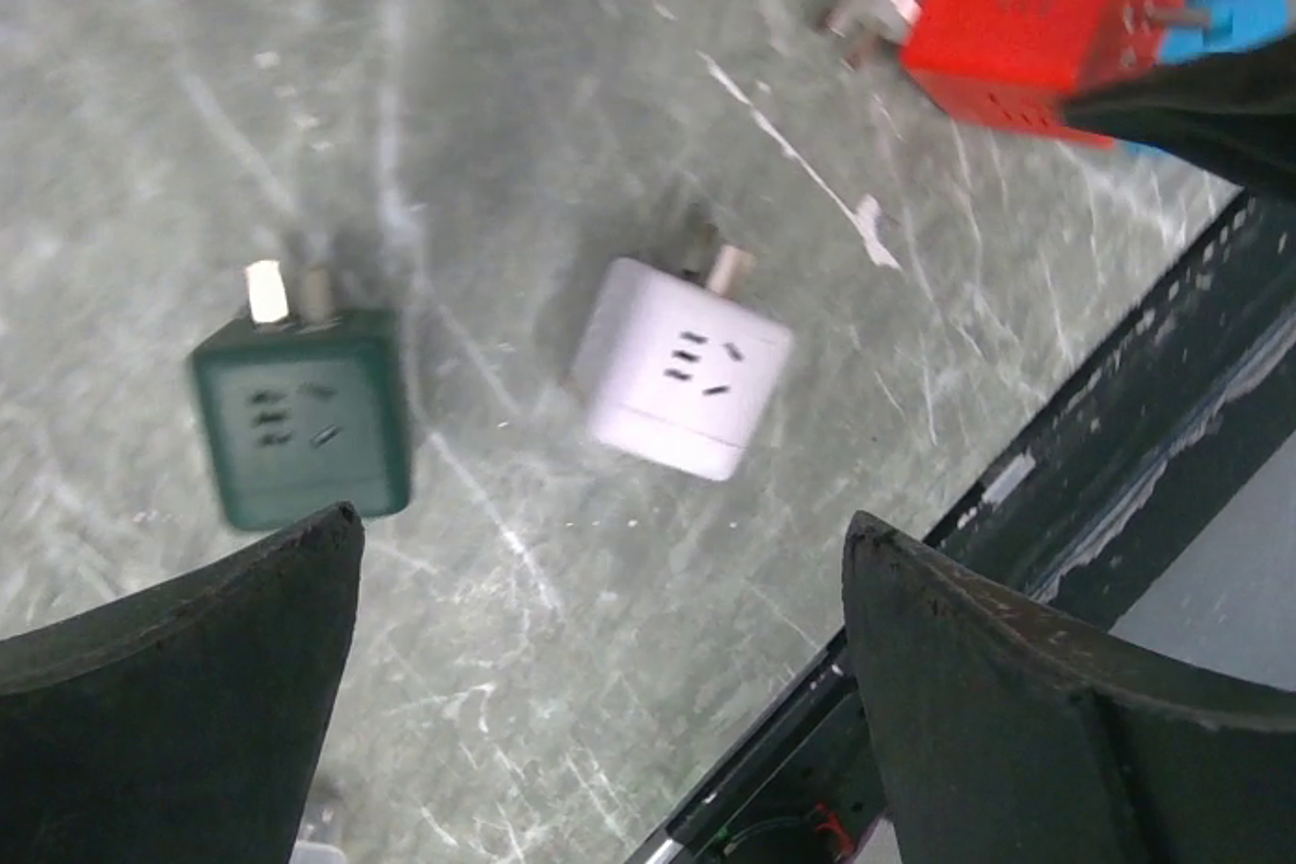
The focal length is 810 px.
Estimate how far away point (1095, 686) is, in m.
0.07
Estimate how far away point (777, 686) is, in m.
0.38
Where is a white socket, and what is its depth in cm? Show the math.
Position in the image: (678, 367)
Edge pixels: (641, 454), (707, 290)
Size in the image = √((707 - 641)² + (454 - 290)²) = 177 px
Real size ≈ 5.6 cm
Distance = focal length × real size / size in the image = 810 × 5.6 / 177 = 25.6 cm
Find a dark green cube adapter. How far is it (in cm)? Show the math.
Position in the image: (293, 373)
Edge pixels: (198, 402), (401, 382)
Size in the image = √((401 - 198)² + (402 - 382)²) = 204 px
Real size ≈ 5.6 cm
Distance = focal length × real size / size in the image = 810 × 5.6 / 204 = 22.2 cm
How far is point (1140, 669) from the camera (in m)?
0.08
